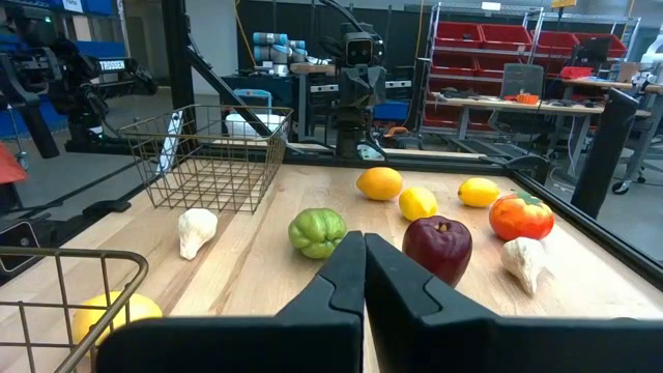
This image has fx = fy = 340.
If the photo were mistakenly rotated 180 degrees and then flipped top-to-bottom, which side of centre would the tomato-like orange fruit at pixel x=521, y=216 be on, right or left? Left.
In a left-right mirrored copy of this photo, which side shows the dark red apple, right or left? Left.
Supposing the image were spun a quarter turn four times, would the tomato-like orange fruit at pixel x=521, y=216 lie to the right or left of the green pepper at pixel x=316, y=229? Right.
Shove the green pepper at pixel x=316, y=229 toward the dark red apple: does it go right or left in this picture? Right.
